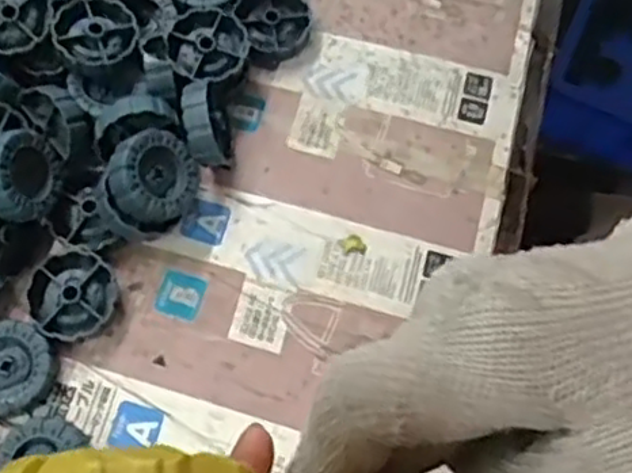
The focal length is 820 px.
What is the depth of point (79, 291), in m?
0.354
